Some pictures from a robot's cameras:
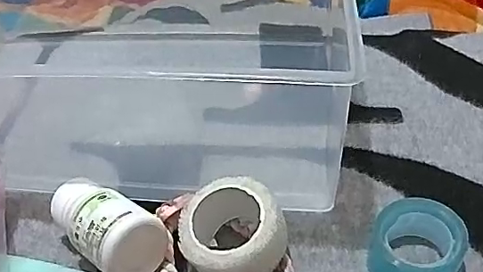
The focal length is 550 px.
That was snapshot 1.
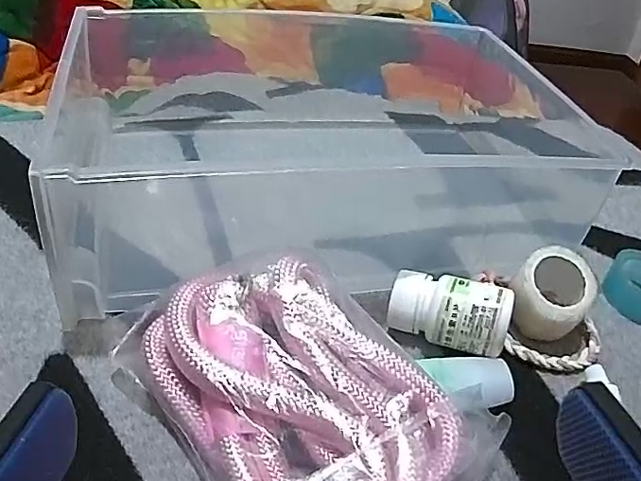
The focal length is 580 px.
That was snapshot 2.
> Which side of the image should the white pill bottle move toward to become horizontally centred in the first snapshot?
right
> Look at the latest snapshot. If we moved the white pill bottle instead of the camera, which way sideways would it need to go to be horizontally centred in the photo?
left
